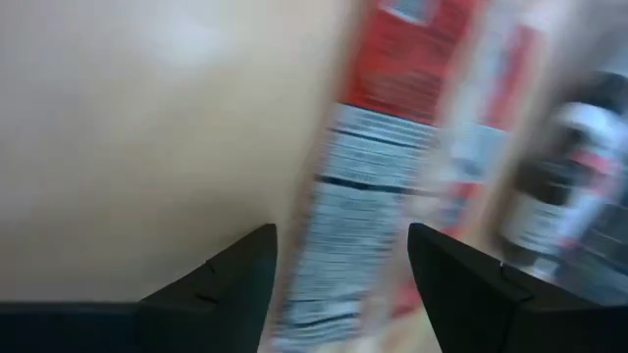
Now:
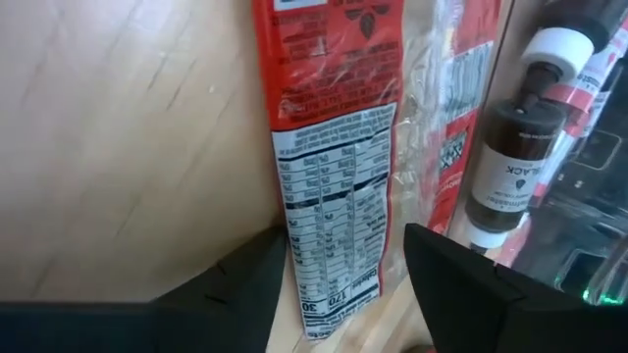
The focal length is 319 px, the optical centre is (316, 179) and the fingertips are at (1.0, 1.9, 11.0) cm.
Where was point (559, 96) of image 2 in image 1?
[582, 158]
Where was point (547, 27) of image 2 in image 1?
[576, 102]
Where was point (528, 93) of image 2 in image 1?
[559, 152]
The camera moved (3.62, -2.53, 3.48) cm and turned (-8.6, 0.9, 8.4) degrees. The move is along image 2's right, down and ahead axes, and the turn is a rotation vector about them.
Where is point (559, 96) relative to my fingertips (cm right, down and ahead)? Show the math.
Same point in image 1: (582, 158)
Lens distortion: small
Without the rotation = (582, 158) rotated by (8.6, -0.9, -8.4) degrees = (572, 70)
Parallax in y = 70 − 96 = -26 px
Pixels from centre = 70 − 179 = -109 px
Depth = (focal length × move down − pixels from centre × move ahead) / parallax = (319 × (-2.53) − (-109) × 3.48) / (-26) = (-807.07 − (-379.32)) / (-26) = -427.75 / (-26) = 16.5 cm
Right of the camera ≈ 12.7 cm
Down from the camera ≈ -4.4 cm
Offset = (right, down, depth) − fingertips = (12.7, -4.4, 16.5) − (1.0, 1.9, 11.0) = (11.7, -6.3, 5.5) cm
Between the fingers? no
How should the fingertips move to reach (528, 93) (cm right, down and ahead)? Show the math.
Same point in image 1: (559, 152)
Lens distortion: small
Without the rotation = (559, 152) rotated by (8.6, -0.9, -8.4) degrees = (549, 67)
Parallax in y = 67 − 93 = -26 px
Pixels from centre = 67 − 179 = -112 px
Depth = (focal length × move down − pixels from centre × move ahead) / parallax = (319 × (-2.53) − (-112) × 3.48) / (-26) = (-807.07 − (-389.76)) / (-26) = -417.31 / (-26) = 16.1 cm
Right of the camera = (x − centre x) × depth / focal length = (528 − 316) × 16.1 / 319 = 10.7 cm
Down from the camera = (y − centre y) × depth / focal length = (93 − 179) × 16.1 / 319 = -4.3 cm
Offset = (right, down, depth) − fingertips = (10.7, -4.3, 16.1) − (1.0, 1.9, 11.0) = (9.7, -6.2, 5.1) cm
Between the fingers? no
